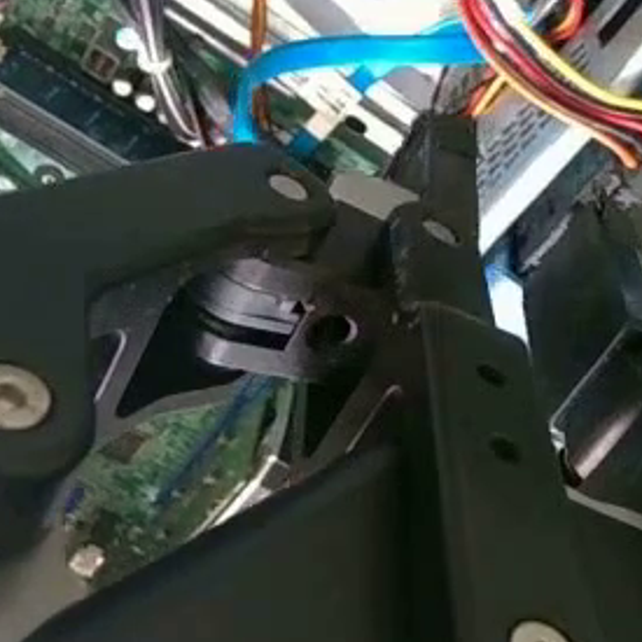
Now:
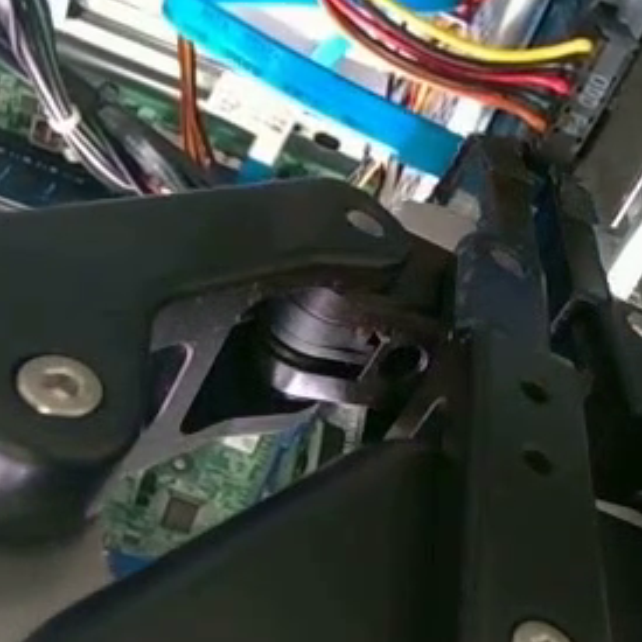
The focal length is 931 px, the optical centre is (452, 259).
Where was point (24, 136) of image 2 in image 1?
[75, 61]
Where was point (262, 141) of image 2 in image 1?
[318, 118]
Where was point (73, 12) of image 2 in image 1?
out of view
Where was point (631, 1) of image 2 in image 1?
out of view
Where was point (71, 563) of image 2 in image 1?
on the gripper
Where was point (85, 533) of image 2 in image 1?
on the gripper
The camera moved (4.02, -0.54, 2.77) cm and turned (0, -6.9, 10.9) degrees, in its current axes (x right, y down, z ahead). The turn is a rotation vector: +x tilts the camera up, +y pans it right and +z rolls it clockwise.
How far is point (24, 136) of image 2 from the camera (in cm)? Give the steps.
In image 1: (75, 61)
Lens distortion: small
Without the rotation = (75, 61) rotated by (0, 6.9, -10.9) degrees = (171, 131)
Parallax in x = 171 − 24 = 147 px
Pixels from centre = 171 − 452 = -281 px
Depth = (focal length × move right − pixels from centre × move ahead) / parallax = (931 × 4.02 − (-281) × 2.77) / 147 = (3742.62 − (-778.37)) / 147 = 4520.99 / 147 = 30.8 cm
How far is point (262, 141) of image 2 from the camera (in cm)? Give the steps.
In image 1: (318, 118)
Lens distortion: small
Without the rotation = (318, 118) rotated by (0, 6.9, -10.9) degrees = (406, 137)
Parallax in x = 406 − 262 = 144 px
Pixels from centre = 406 − 452 = -46 px
Depth = (focal length × move right − pixels from centre × move ahead) / parallax = (931 × 4.02 − (-46) × 2.77) / 144 = (3742.62 − (-127.42)) / 144 = 3870.04 / 144 = 26.9 cm
